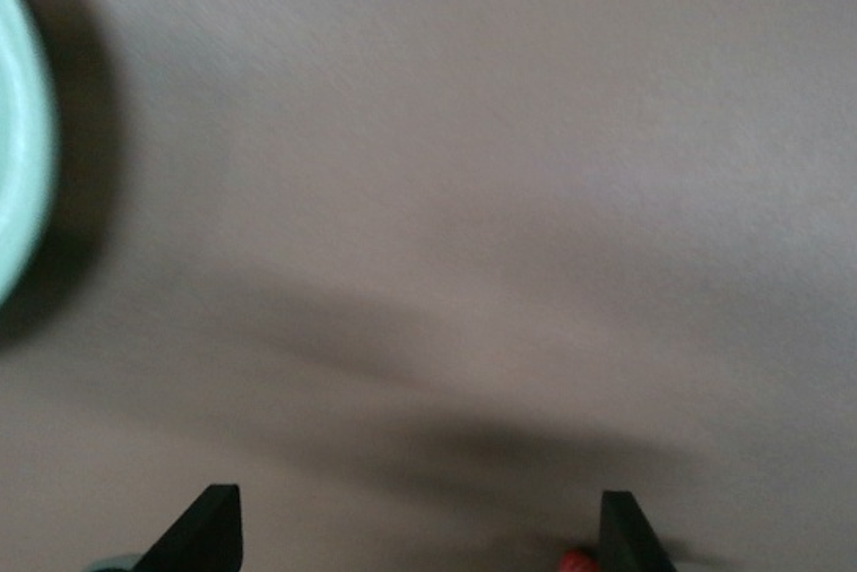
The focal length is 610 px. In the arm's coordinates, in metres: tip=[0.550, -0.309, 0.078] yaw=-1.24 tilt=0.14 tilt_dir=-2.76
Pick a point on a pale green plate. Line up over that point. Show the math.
Pale green plate: pixel (2, 106)
Spot straight below the gripper: (432, 400)
Offset right in the image ≈ -0.147 m
Offset up in the image ≈ 0.118 m
Image right, in the arm's axes = (cos(yaw), sin(yaw)) = (cos(-1.24), sin(-1.24)) = (0.325, -0.946)
Image up, in the arm's axes = (-sin(yaw), cos(yaw)) = (0.946, 0.325)
Move = offset right × image right + offset up × image up = -0.147 × (0.325, -0.946) + 0.118 × (0.946, 0.325) = (0.064, 0.177) m
Goal = tip + move = (0.550, -0.309) + (0.064, 0.177) = (0.614, -0.132) m
Length of the move = √(0.064² + 0.177²) = 0.188 m
Lined up already (within 0.02 m)? 0.188 ≥ 0.02, so no
